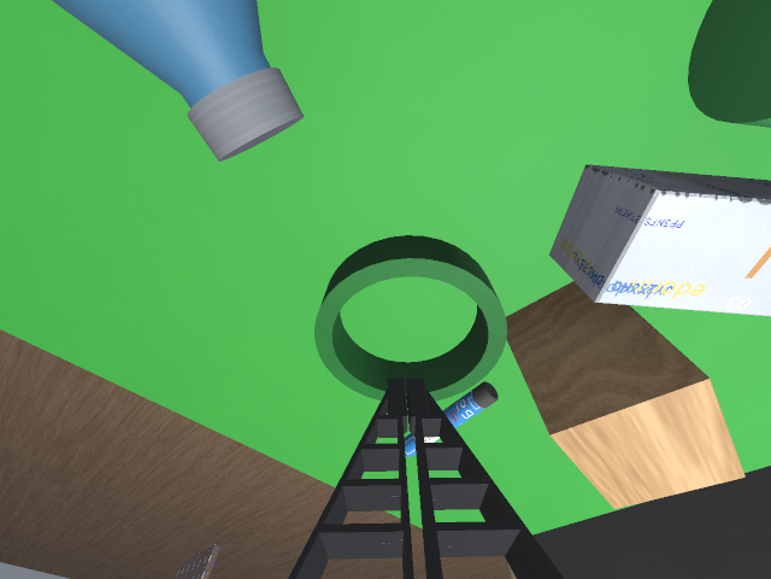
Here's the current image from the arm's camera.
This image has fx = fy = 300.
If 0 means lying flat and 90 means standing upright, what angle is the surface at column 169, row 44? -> 26 degrees
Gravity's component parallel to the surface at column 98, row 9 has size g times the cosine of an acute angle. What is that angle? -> 52 degrees
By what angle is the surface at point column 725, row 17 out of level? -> 90 degrees
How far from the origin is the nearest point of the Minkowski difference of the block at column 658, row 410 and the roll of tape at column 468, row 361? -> 0.4 cm
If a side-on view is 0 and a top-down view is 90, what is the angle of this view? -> 57 degrees
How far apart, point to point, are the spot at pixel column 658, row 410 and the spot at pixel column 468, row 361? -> 7.8 cm
